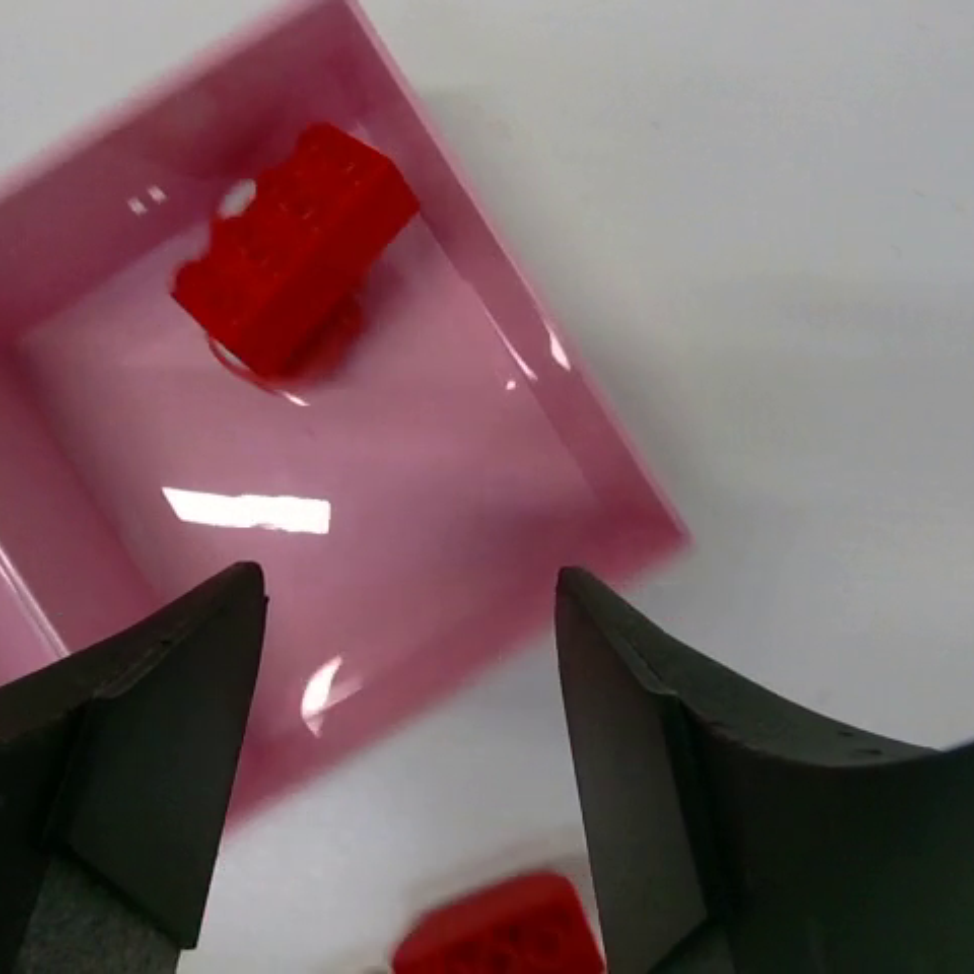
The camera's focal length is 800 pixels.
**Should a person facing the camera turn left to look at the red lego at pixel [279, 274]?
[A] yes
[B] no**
B

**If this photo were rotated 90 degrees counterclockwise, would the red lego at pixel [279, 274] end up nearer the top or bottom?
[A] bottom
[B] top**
A

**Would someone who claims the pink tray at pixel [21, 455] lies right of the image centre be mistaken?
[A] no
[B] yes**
B

